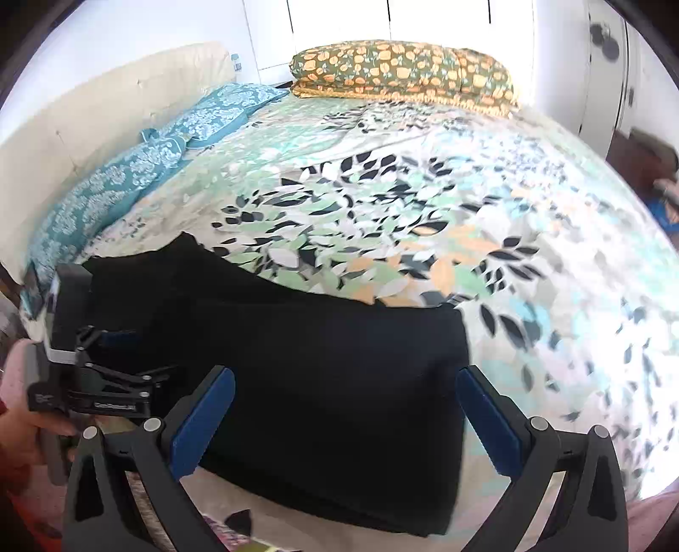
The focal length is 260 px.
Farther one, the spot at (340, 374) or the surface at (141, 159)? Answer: surface at (141, 159)
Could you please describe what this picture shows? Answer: A dark piece of fabric lies on a bed with a leaf-patterned sheet, with blue floral pillows along the left, an orange and green patterned bundle at the far end, and gripper jaws in the foreground.
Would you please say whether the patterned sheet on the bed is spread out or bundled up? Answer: Spread out
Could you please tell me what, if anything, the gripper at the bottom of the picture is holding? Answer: Nothing; its jaws are open
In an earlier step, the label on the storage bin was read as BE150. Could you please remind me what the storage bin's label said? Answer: BE150
